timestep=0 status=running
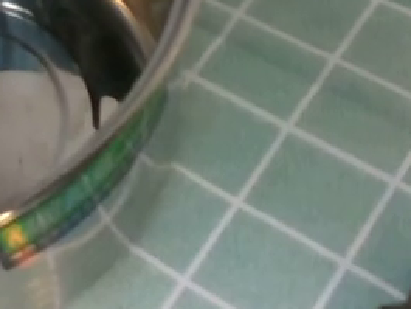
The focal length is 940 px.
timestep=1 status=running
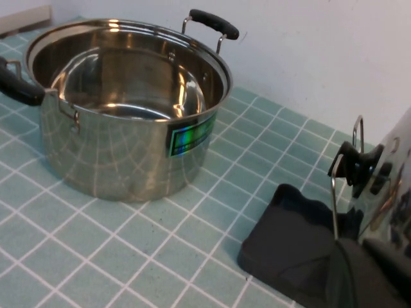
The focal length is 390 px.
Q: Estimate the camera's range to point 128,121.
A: 0.353 m.
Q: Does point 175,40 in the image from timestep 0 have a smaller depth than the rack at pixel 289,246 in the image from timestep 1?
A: Yes.
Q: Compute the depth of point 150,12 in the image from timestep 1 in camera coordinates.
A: 0.760 m.
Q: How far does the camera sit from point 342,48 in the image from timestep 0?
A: 0.425 m.
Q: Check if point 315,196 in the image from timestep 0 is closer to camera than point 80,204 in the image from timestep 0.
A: No.
